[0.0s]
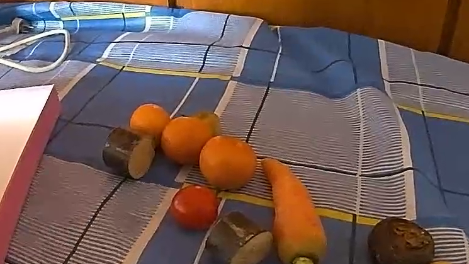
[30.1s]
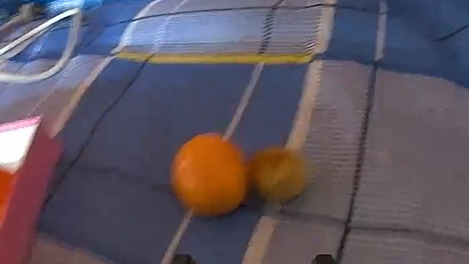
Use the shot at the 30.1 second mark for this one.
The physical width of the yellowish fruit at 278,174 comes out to 1.0 inches.
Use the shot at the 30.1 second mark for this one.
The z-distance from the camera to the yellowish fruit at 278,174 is 6.8 inches.
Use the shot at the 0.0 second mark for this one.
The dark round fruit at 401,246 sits 8.5 inches from the camera.
